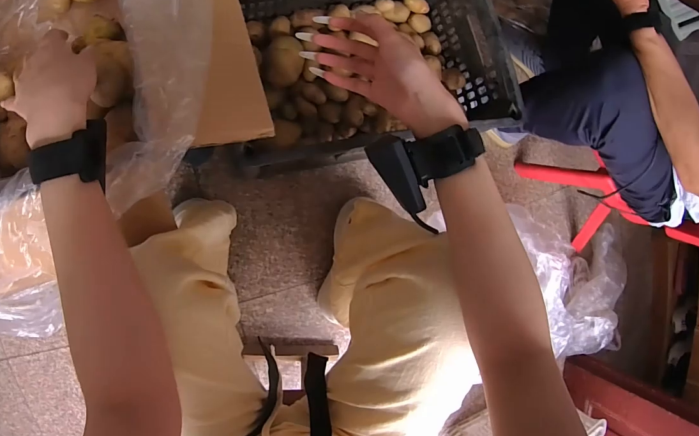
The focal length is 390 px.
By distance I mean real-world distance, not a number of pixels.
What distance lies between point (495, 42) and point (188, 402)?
0.691 m

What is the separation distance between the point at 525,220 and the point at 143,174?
749mm

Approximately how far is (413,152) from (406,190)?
0.034 m

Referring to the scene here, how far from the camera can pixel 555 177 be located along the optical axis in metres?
1.000

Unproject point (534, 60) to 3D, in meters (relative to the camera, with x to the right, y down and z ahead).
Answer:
(0.495, -0.386, 0.868)

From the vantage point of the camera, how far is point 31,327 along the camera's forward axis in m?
0.330

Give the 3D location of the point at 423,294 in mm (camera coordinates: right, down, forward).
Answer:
(71, 69, 355)

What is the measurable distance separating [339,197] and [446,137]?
521 mm

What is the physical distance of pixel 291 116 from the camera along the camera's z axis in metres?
0.732

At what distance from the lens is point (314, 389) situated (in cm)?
48.7

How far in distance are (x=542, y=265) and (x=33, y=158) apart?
79.7 cm

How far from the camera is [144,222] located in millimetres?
347

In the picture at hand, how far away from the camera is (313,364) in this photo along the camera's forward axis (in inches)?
21.56

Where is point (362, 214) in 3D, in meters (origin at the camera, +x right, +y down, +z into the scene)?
(0.021, -0.005, 0.631)

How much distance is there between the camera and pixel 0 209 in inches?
9.99

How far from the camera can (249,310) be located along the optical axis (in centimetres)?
77.4

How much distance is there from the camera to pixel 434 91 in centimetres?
30.3
